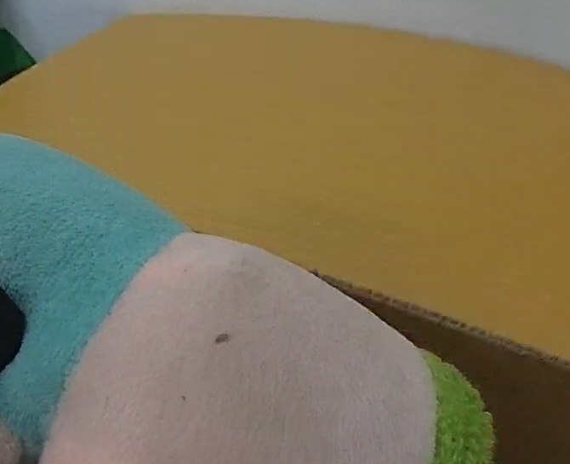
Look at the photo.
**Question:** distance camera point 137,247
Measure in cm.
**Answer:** About 9.8 cm.

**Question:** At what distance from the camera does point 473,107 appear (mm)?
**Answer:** About 436 mm.

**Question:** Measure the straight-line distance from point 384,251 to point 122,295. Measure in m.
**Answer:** About 0.220 m.

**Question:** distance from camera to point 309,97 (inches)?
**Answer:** About 18.0 in.

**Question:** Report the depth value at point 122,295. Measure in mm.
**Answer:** About 90 mm.

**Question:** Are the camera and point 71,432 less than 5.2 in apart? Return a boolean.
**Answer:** True

